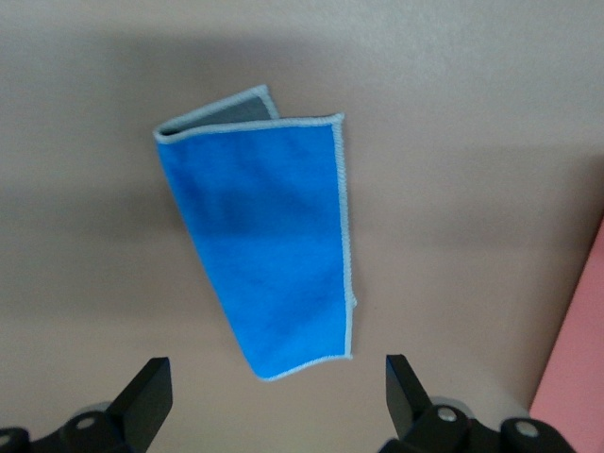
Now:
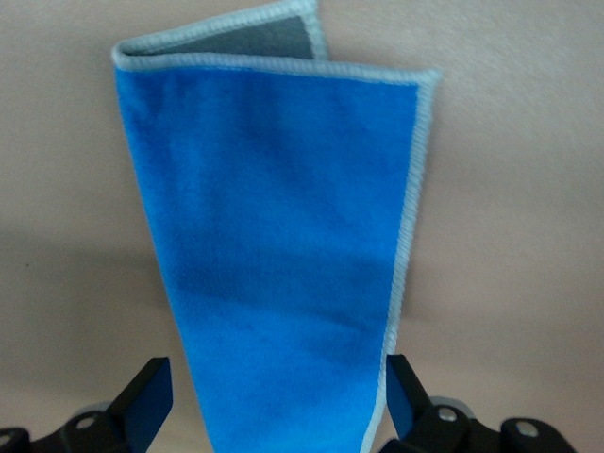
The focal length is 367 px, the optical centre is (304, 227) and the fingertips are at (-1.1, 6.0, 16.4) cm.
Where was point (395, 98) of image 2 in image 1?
[321, 133]
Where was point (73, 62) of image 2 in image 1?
[130, 142]
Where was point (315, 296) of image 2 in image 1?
[297, 254]
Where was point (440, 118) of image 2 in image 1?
[348, 139]
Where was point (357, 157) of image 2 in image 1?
[306, 168]
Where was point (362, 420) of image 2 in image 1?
[340, 325]
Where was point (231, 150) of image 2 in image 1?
[232, 177]
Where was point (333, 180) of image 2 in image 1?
[295, 183]
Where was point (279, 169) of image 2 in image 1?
[262, 183]
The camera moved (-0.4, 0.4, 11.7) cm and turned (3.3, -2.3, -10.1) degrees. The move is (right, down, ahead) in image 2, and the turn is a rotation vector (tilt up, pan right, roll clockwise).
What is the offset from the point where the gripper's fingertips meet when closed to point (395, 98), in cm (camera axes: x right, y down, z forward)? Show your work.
In image 1: (321, 133)
Lens distortion: small
Without the rotation = (321, 133) rotated by (-3.3, 2.3, 10.1) degrees = (350, 160)
Shift in y = 160 - 98 = 62 px
Pixels from centre = 160 - 227 = -67 px
Depth = (focal length · move down - pixels from centre · move ahead) / shift = (367 · 0.4 - (-67) · 11.7) / 62 = (146.8 - (-783.9)) / 62 = 930.7 / 62 = 15.0 cm
Right of the camera = (x - centre x) · depth / focal length = (395 - 304) · 15.0 / 367 = 3.7 cm
Down from the camera = (y - centre y) · depth / focal length = (98 - 227) · 15.0 / 367 = -5.3 cm
Offset = (right, down, depth) - fingertips = (3.7, -5.3, 15.0) - (-1.1, 6.0, 16.4) = (4.8, -11.3, -1.4) cm
Would the fingertips close on that exact spot? no
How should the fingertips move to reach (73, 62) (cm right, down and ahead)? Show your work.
In image 1: (130, 142)
Lens distortion: small
Without the rotation = (130, 142) rotated by (-3.3, 2.3, 10.1) degrees = (165, 138)
Shift in x = 165 - 73 = 92 px
Pixels from centre = 165 - 304 = -139 px
Depth = (focal length · move right - pixels from centre · move ahead) / shift = (367 · (-0.4) - (-139) · 11.7) / 92 = (-146.8 - (-1626.3)) / 92 = 1479.5 / 92 = 16.1 cm
Right of the camera ≈ -10.3 cm
Down from the camera ≈ -7.4 cm
Offset = (right, down, depth) - fingertips = (-10.3, -7.4, 16.1) - (-1.1, 6.0, 16.4) = (-9.2, -13.4, -0.3) cm
Would the fingertips close on that exact spot? no
